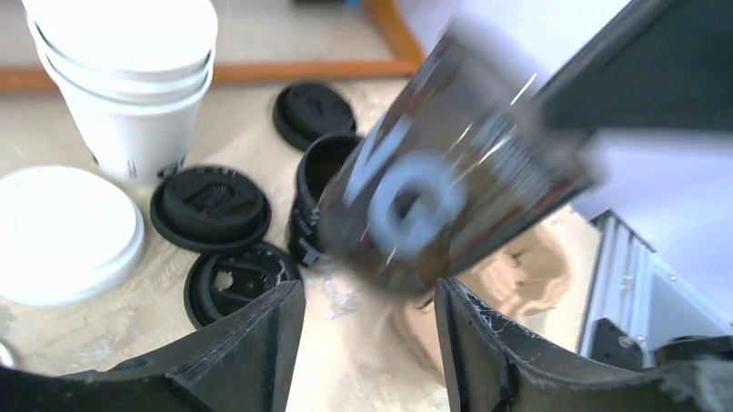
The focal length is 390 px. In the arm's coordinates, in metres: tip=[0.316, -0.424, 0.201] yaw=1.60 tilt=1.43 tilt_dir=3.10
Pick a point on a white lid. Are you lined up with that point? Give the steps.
White lid: at (71, 218)
Where the gripper would land if lowered vertically: (371, 288)
Offset right in the picture ≈ -0.153 m
Offset up in the picture ≈ 0.080 m
Picture right, in the arm's axes = (cos(yaw), sin(yaw)) = (cos(1.60), sin(1.60)) = (-0.029, 1.000)
Picture up, in the arm's axes = (-sin(yaw), cos(yaw)) = (-1.000, -0.029)
Move = offset right * picture right + offset up * picture up = -0.153 * (-0.029, 1.000) + 0.080 * (-1.000, -0.029) = (-0.076, -0.155) m
Goal = tip + move = (0.316, -0.424) + (-0.076, -0.155) = (0.240, -0.579) m
Length of the move = sqrt((-0.076)^2 + (-0.155)^2) = 0.173 m
Lined up (within 0.02 m)? 0.173 >= 0.02, so no
